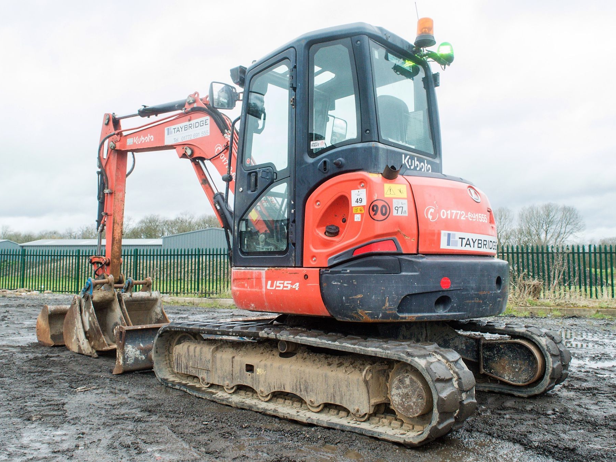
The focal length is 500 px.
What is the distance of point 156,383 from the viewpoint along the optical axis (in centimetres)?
518

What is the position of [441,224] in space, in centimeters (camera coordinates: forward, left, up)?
(376, -100, 5)

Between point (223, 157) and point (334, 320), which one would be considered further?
point (223, 157)

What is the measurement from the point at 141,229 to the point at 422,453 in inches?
1970

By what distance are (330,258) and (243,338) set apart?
1.50m

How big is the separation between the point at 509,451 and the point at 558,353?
5.10 feet

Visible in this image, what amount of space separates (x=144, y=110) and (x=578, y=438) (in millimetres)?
6297

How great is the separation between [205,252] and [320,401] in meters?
13.4

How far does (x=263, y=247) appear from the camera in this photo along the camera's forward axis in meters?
4.39

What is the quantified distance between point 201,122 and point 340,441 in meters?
4.24

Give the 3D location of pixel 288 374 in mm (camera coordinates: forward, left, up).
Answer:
(4120, 163, -1186)

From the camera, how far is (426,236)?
12.1 feet

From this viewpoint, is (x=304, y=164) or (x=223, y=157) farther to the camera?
(x=223, y=157)

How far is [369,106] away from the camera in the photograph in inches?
151

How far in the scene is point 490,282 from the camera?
157 inches

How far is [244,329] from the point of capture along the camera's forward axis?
4393mm

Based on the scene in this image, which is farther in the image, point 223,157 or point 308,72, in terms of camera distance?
point 223,157

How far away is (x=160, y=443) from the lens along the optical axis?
3427mm

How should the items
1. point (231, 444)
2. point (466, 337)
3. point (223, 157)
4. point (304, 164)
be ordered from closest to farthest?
point (231, 444) < point (304, 164) < point (466, 337) < point (223, 157)

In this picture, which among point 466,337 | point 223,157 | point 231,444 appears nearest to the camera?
point 231,444

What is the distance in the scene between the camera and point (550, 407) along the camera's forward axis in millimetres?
4257

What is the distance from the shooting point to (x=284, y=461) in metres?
3.12

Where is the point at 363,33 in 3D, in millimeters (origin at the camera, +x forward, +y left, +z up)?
(3956, -441, 1561)
